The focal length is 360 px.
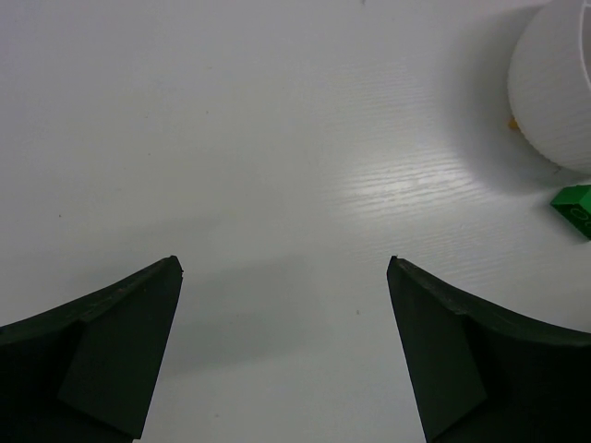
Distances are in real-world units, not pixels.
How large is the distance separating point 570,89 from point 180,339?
329 millimetres

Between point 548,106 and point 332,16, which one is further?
point 332,16

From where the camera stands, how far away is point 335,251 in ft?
0.984

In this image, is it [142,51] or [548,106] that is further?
[142,51]

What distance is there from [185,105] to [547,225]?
318 mm

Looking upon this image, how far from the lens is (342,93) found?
29.9 centimetres

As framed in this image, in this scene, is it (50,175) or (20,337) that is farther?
(50,175)

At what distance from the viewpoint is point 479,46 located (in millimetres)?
298

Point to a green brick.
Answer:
(577, 208)

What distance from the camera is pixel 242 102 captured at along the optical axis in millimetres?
299

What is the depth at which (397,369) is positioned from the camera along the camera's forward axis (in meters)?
0.301

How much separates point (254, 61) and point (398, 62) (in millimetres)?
119

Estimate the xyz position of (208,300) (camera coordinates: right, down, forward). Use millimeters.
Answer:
(-75, 65, 300)

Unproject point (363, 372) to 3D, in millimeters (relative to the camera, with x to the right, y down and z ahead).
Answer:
(54, 126, 301)

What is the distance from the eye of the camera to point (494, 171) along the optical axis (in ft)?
0.983

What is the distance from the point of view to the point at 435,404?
0.329 ft

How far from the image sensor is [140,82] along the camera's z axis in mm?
298

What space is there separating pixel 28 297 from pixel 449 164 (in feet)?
1.212
